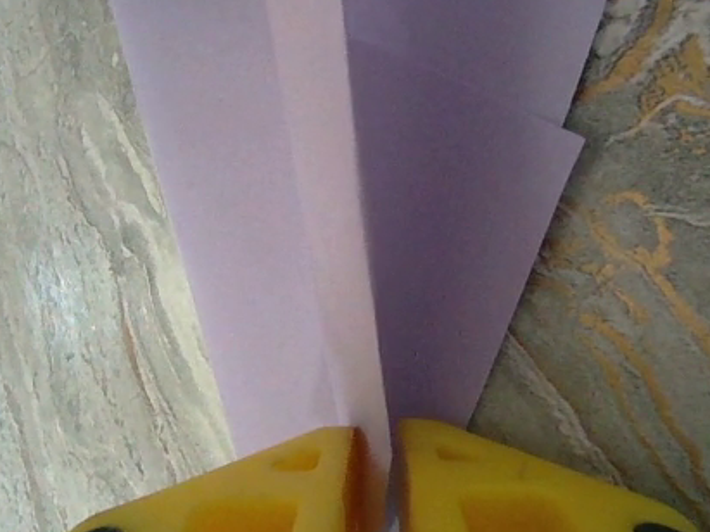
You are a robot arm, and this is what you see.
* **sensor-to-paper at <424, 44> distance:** 9 cm
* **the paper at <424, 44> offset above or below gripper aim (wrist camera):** 5 cm up
